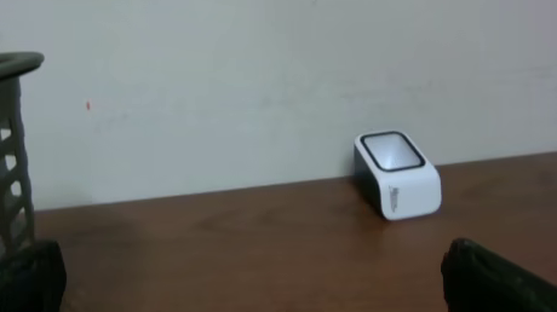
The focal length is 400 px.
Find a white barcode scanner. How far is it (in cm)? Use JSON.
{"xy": [396, 175], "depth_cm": 52.9}
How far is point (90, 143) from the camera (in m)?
0.63
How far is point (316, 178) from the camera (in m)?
0.67
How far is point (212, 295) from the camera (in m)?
0.43
